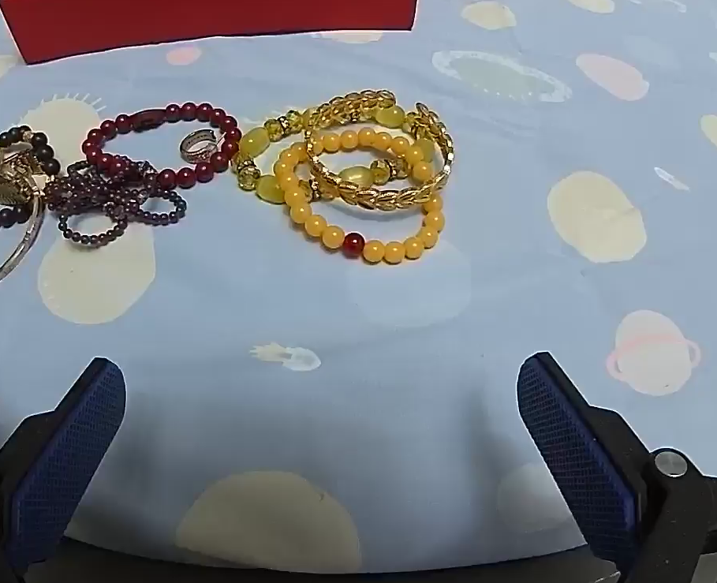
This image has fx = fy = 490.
From this vantage point, how far off is pixel (x=195, y=95) in inches? Digits only. Answer: 8.3
Locate a blue patterned cloth with one point. Answer: (x=596, y=92)
